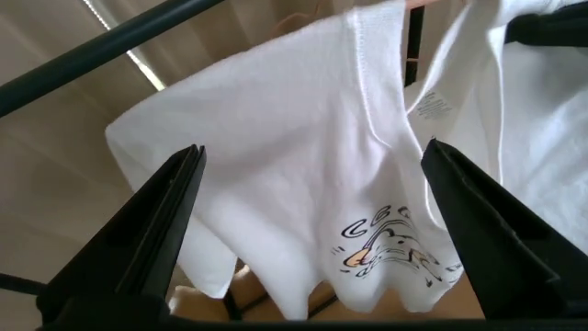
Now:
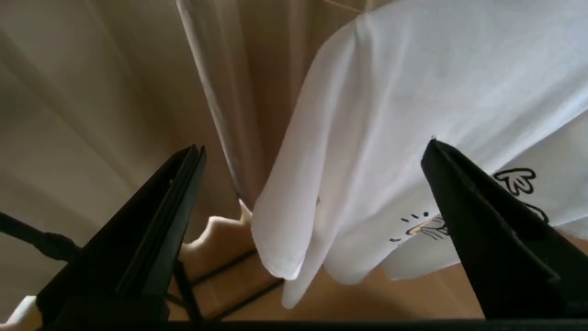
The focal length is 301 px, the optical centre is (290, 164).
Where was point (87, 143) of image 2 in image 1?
[117, 203]
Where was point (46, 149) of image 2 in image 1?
[86, 213]
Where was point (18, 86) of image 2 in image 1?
[52, 172]
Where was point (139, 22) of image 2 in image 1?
[130, 103]
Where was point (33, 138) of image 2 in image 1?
[74, 207]
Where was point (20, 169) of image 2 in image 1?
[71, 232]
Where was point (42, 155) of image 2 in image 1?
[85, 219]
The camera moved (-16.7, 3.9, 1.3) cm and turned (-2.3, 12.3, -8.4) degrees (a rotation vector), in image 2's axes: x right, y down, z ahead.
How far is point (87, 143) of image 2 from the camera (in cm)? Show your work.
In image 1: (117, 203)
Lens distortion: small
Corrected for the turn = (117, 203) rotated by (2.3, -12.3, 8.4) degrees = (14, 161)
Disparity in x = 14 - 87 = -73 px
Pixels from centre = 14 - 290 = -276 px
Depth = (focal length · move right - pixels from centre · move ahead) / disparity = (301 · (-16.7) - (-276) · 1.3) / (-73) = (-5026.7 - (-358.8)) / (-73) = -4667.9 / (-73) = 63.9 cm
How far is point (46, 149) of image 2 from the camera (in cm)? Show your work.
In image 1: (86, 213)
Lens distortion: small
Corrected for the turn = (86, 213) rotated by (2.3, -12.3, 8.4) degrees = (-31, 168)
Disparity in x = -31 - 46 = -77 px
Pixels from centre = -31 - 290 = -321 px
Depth = (focal length · move right - pixels from centre · move ahead) / disparity = (301 · (-16.7) - (-321) · 1.3) / (-77) = (-5026.7 - (-417.3)) / (-77) = -4609.4 / (-77) = 59.9 cm
